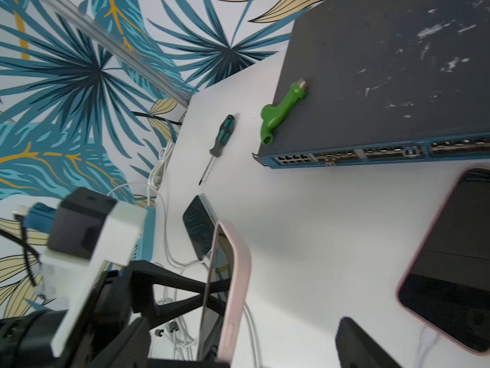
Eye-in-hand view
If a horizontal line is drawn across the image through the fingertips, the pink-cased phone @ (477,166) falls above it.
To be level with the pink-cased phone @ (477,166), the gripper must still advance 0.161 meters.
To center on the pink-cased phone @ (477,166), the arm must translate right.
